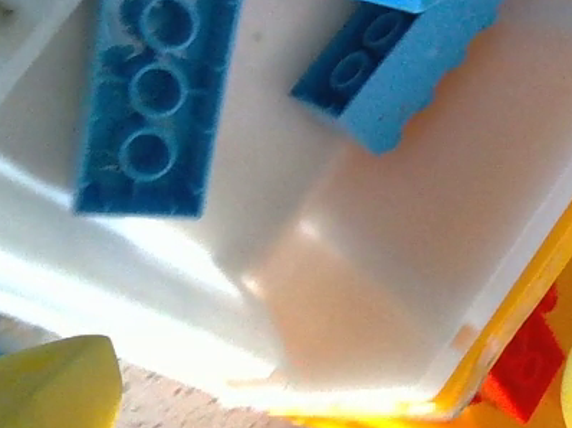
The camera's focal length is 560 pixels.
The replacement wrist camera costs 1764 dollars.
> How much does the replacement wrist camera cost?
1764 dollars
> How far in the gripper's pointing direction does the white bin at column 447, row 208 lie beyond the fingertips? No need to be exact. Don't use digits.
six centimetres
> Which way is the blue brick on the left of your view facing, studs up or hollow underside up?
Hollow underside up
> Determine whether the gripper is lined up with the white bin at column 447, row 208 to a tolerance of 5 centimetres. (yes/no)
yes
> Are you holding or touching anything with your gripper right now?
No, I can't see anything being held or touched by my gripper.
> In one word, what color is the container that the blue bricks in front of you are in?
White
